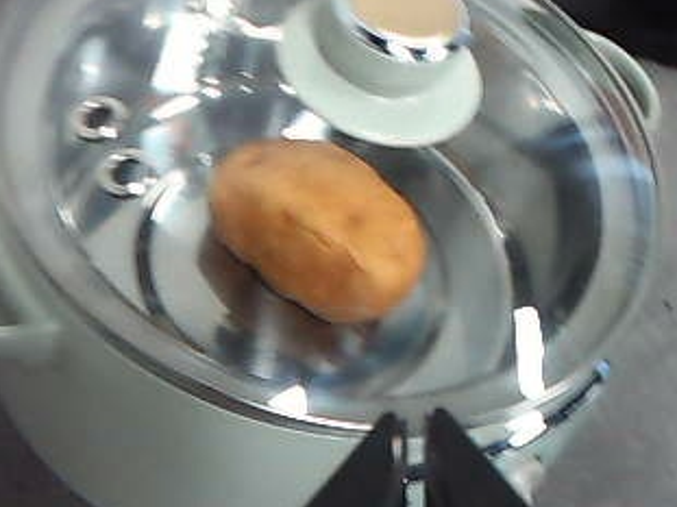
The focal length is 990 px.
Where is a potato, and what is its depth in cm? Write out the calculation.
Location: (329, 236)
Edge pixels: (235, 149), (400, 301)
Apparent size = sqrt((400 - 235)**2 + (301 - 149)**2) = 224 px
Physical size ~ 9.0 cm
Distance = focal length * physical size / apparent size = 990 * 9.0 / 224 = 39.8 cm
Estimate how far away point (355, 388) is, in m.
0.411
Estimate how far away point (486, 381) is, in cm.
32.2
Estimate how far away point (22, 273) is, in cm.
29.5
